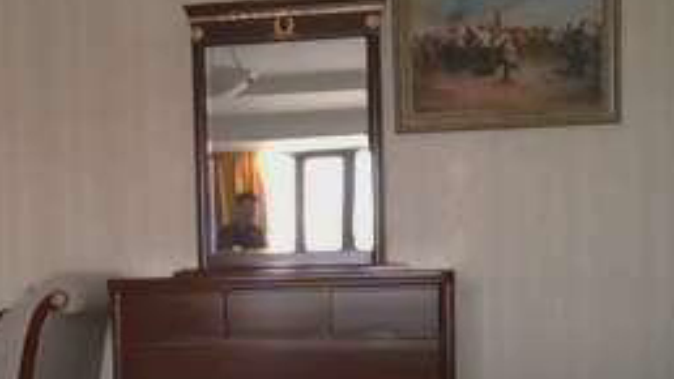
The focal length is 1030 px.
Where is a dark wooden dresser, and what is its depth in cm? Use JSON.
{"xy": [356, 338], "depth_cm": 325.9}
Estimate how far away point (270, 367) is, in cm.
330.6
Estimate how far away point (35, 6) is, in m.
3.797
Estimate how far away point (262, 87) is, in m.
3.645
